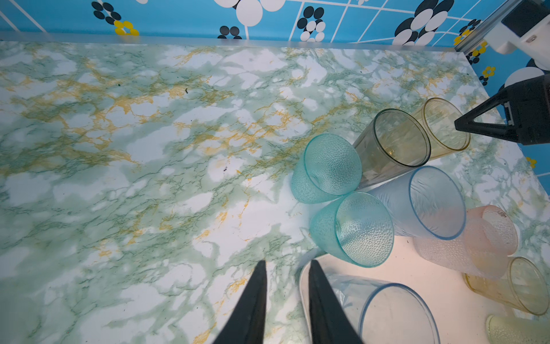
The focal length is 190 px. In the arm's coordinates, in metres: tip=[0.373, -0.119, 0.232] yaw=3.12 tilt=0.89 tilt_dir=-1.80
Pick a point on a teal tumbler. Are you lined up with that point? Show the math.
Teal tumbler: at (327, 171)
Spot straight below the gripper: (250, 254)
Gap right in the picture ≈ 0.081 m
Gap up in the picture ≈ 0.090 m
Picture right, in the arm's axes = (cos(yaw), sin(yaw)) = (cos(3.12), sin(3.12)) = (-1.000, 0.022)
Picture up, in the arm's axes = (-sin(yaw), cos(yaw)) = (-0.022, -1.000)
Move = gap right · picture right + gap up · picture up = 0.081 · (-1.000, 0.022) + 0.090 · (-0.022, -1.000) = (-0.083, -0.088) m
Target = tip + move = (0.373, -0.119) + (-0.083, -0.088) = (0.290, -0.207) m
Distance to move = √((-0.083)² + (-0.088)²) = 0.121 m
Lined up (within 0.02 m)? 0.121 ≥ 0.02, so no
